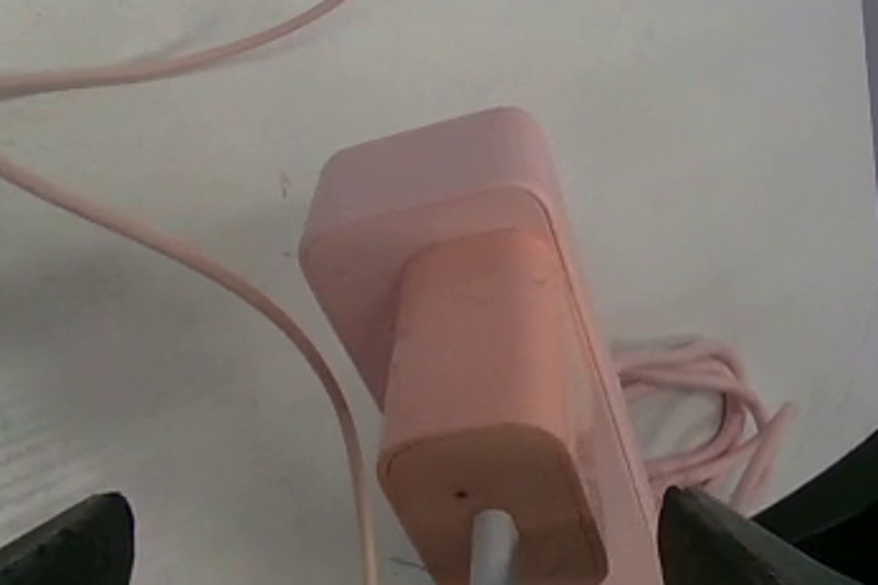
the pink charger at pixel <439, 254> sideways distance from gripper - Right: 0.6 cm
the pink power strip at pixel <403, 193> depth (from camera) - 16.0 cm
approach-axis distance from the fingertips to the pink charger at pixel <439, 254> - 3.4 cm
